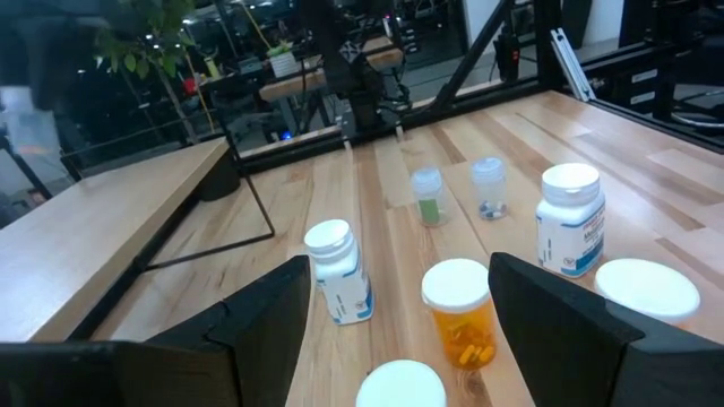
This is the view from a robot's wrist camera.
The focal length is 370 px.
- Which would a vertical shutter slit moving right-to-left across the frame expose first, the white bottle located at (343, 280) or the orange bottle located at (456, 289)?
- the orange bottle
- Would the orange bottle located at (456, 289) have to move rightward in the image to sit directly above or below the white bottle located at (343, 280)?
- no
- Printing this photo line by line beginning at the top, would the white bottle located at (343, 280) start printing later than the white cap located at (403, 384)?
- no
